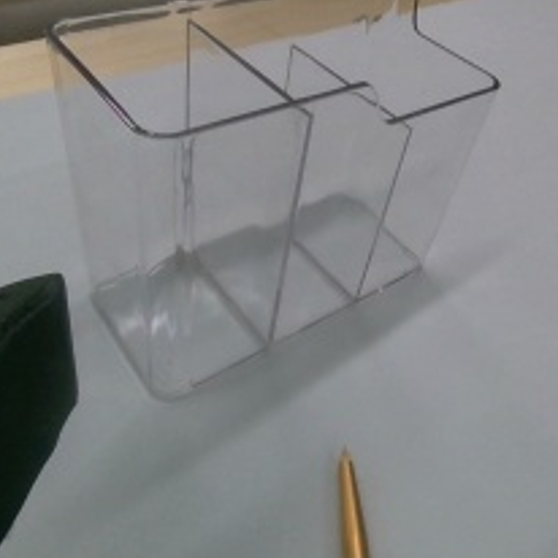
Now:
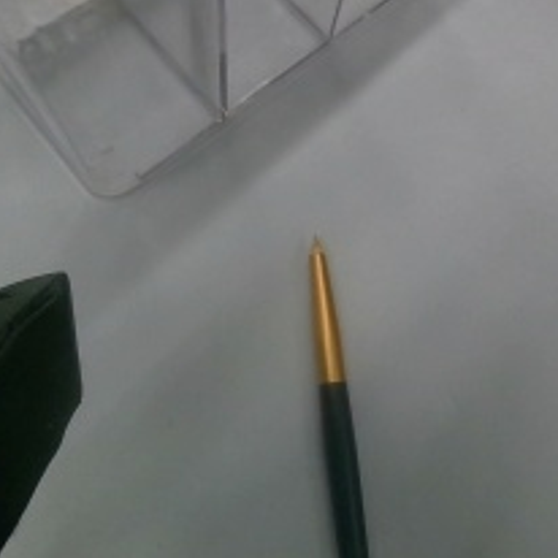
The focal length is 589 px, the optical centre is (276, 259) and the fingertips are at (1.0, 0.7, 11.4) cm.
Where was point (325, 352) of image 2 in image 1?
[354, 554]
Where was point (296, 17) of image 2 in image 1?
[330, 284]
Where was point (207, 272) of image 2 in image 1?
[244, 470]
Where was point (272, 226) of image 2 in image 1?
[304, 436]
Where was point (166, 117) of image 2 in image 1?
[221, 343]
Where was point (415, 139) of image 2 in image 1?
[428, 380]
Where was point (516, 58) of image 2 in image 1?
[506, 327]
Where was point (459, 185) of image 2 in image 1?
[469, 419]
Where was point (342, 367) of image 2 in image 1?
out of view
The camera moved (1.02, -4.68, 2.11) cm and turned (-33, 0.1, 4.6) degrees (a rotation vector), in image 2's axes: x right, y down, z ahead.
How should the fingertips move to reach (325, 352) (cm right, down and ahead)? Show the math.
Same point in image 1: (354, 554)
Lens distortion: small
With the camera's turn undone = (354, 554) rotated by (33, -0.1, -4.6) degrees = (353, 187)
Shift in y = 187 − 352 = -165 px
Pixels from centre = 187 − 259 = -72 px
Depth = (focal length × move down − pixels from centre × move ahead) ÷ shift = (589 × (-4.68) − (-72) × 2.11) ÷ (-165) = (-2756.52 − (-151.92)) ÷ (-165) = -2604.6 ÷ (-165) = 15.8 cm
Right of the camera = (x − centre x) × depth ÷ focal length = (325 − 276) × 15.8 ÷ 589 = 1.3 cm
Down from the camera = (y − centre y) × depth ÷ focal length = (352 − 259) × 15.8 ÷ 589 = 2.5 cm
Offset = (right, down, depth) − fingertips = (1.3, 2.5, 15.8) − (1.0, 0.7, 11.4) = (0.3, 1.8, 4.4) cm
Between the fingers? no
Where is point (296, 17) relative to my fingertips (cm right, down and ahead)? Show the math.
Same point in image 1: (330, 284)
Lens distortion: small
With the camera's turn undone = (330, 284) rotated by (33, -0.1, -4.6) degrees = (324, -94)
Shift in y = -94 − 17 = -111 px
Pixels from centre = -94 − 259 = -353 px
Depth = (focal length × move down − pixels from centre × move ahead) ÷ shift = (589 × (-4.68) − (-353) × 2.11) ÷ (-111) = (-2756.52 − (-744.83)) ÷ (-111) = -2011.69 ÷ (-111) = 18.1 cm
Right of the camera = (x − centre x) × depth ÷ focal length = (296 − 276) × 18.1 ÷ 589 = 0.6 cm
Down from the camera = (y − centre y) × depth ÷ focal length = (17 − 259) × 18.1 ÷ 589 = -7.4 cm
Offset = (right, down, depth) − fingertips = (0.6, -7.4, 18.1) − (1.0, 0.7, 11.4) = (-0.4, -8.1, 6.7) cm
Between the fingers? no
